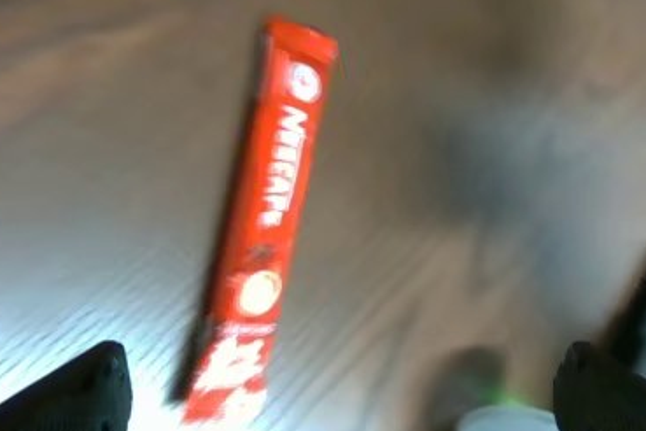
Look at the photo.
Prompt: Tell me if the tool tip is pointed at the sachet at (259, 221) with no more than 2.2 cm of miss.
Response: no

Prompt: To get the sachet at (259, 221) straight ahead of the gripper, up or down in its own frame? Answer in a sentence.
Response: In the gripper frame, pointing straight at the sachet at (259, 221) requires the gripper to move down.

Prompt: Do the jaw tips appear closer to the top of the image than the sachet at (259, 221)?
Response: No.

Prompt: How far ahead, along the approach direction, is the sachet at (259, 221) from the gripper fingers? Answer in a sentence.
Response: Projected onto the approach axis, the distance from the fingertips to the sachet at (259, 221) comes to 115 mm.

